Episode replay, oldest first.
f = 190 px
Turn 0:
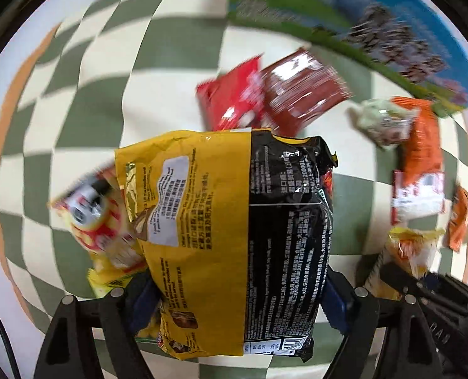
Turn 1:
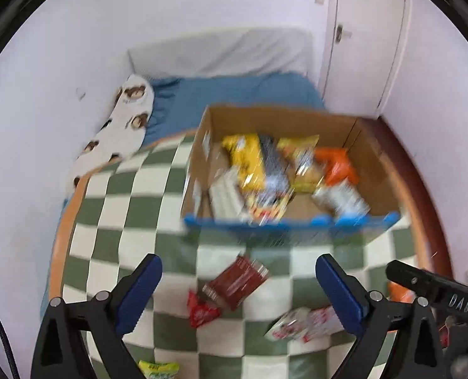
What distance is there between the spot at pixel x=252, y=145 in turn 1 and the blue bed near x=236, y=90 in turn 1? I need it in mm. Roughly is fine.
Estimated: 1089 millimetres.
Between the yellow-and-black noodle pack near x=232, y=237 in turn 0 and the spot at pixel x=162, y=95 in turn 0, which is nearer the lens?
Going with the yellow-and-black noodle pack near x=232, y=237 in turn 0.
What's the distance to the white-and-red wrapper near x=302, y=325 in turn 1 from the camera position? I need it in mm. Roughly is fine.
246 millimetres from the camera.
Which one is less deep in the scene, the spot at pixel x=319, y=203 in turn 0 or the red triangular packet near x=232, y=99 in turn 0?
Closer: the spot at pixel x=319, y=203 in turn 0
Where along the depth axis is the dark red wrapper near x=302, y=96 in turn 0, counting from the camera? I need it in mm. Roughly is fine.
Roughly 143 millimetres from the viewpoint.
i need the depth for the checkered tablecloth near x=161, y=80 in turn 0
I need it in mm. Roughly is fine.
About 134 millimetres from the camera.
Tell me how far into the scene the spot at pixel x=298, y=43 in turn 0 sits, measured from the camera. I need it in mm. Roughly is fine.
About 141 millimetres.
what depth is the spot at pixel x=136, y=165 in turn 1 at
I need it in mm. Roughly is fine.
It's 416 millimetres away.
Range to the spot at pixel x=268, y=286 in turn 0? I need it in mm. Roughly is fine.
Its depth is about 75 millimetres.
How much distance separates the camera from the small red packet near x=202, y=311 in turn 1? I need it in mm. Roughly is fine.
The small red packet near x=202, y=311 in turn 1 sits about 246 millimetres away.
